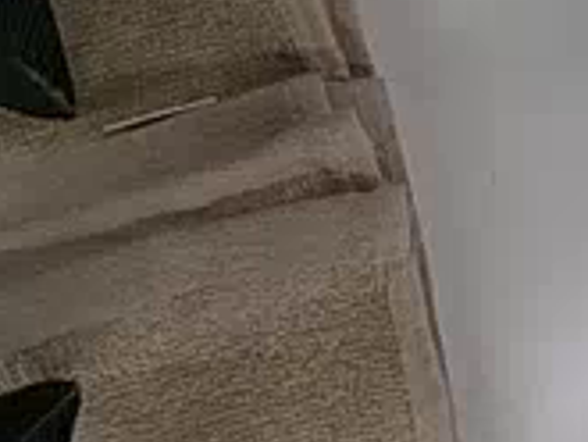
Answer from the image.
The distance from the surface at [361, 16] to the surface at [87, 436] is 13.3 cm.
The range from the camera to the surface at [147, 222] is 18.9 cm.
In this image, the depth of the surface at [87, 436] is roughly 21.1 cm.
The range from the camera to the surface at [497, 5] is 19.8 cm.
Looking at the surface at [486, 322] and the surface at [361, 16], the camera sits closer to the surface at [361, 16].
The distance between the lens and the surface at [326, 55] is 18.4 cm.
